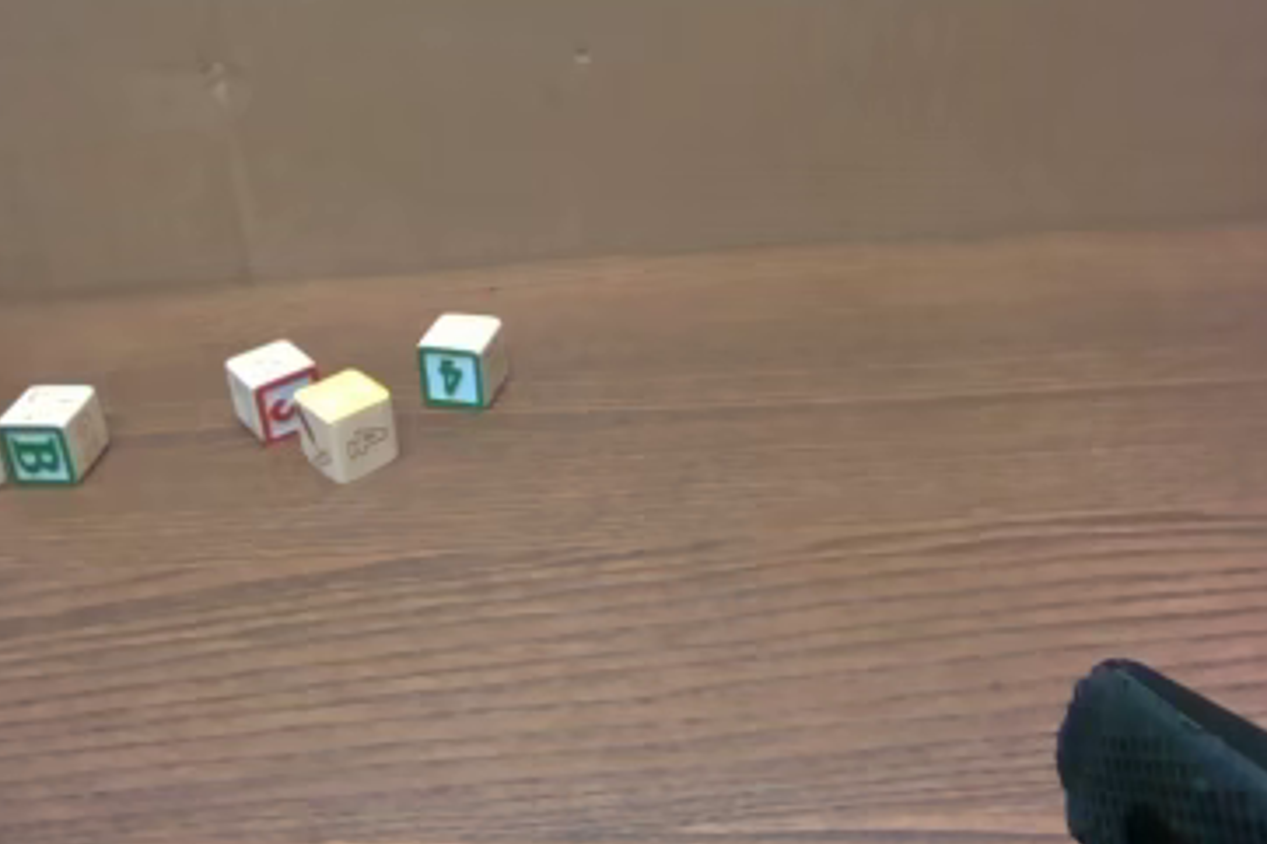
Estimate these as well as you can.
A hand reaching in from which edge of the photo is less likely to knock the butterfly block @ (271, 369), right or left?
right
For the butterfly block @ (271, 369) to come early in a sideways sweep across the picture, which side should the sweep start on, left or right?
left
